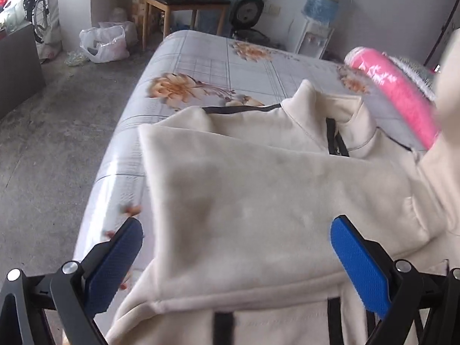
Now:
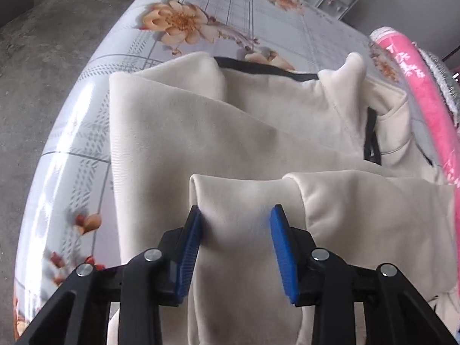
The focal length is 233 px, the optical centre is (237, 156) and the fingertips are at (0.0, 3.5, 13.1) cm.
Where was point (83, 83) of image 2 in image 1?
[117, 136]
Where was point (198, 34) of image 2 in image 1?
[190, 95]
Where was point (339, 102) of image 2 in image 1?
[299, 119]
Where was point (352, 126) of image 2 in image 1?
[314, 134]
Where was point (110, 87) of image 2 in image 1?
[139, 134]
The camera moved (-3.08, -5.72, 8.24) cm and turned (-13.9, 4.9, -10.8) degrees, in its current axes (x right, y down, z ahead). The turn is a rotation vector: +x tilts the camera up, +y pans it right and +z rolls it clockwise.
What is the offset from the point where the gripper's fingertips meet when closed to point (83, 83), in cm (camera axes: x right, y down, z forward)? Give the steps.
Same point in image 1: (117, 136)
Lens distortion: too large to triangulate
Estimated depth ≈ 15.7 cm
Right of the camera ≈ -12.9 cm
Down from the camera ≈ -6.2 cm
Offset = (right, down, depth) - fingertips = (-12.9, -6.2, 15.7) - (0.0, 3.5, 13.1) = (-12.9, -9.7, 2.6) cm
Would closing now pinch that exact spot? no
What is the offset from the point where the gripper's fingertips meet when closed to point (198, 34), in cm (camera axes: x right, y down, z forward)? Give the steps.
Same point in image 1: (190, 95)
Lens distortion: too large to triangulate
Estimated depth ≈ 21.5 cm
Right of the camera ≈ -4.0 cm
Down from the camera ≈ -12.6 cm
Offset = (right, down, depth) - fingertips = (-4.0, -12.6, 21.5) - (0.0, 3.5, 13.1) = (-4.0, -16.1, 8.4) cm
Would closing now pinch that exact spot? no
